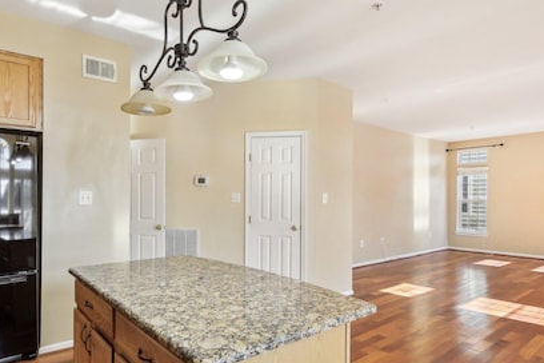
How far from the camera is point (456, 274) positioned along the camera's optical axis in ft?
20.7

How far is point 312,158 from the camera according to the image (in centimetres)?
432

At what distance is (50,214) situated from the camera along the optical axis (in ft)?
9.03

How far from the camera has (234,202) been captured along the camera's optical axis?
435 cm

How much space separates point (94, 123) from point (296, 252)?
254cm

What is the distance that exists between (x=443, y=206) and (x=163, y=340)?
371 inches

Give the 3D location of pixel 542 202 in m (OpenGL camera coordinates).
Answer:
(5.41, -0.47, -8.12)

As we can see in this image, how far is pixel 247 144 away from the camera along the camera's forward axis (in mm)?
4365

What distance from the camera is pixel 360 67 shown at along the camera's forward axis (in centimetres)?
415

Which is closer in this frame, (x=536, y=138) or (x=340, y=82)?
(x=340, y=82)

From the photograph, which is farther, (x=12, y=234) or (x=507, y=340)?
(x=507, y=340)

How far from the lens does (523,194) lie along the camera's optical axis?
27.3 feet

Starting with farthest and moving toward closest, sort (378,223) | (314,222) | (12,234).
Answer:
(378,223) > (314,222) > (12,234)

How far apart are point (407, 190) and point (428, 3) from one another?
573 cm

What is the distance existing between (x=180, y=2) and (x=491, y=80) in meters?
4.32

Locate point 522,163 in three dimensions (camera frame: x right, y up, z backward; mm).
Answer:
(5163, 328, -8405)

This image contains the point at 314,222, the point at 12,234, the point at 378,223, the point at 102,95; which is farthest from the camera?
the point at 378,223

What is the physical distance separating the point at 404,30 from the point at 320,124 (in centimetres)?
136

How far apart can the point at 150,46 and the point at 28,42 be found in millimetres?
1000

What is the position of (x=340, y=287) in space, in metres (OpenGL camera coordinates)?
(0.83, -1.34, -4.61)

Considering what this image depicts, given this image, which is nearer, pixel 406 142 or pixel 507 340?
pixel 507 340

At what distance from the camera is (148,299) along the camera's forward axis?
4.18ft

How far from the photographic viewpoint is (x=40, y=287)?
266 centimetres
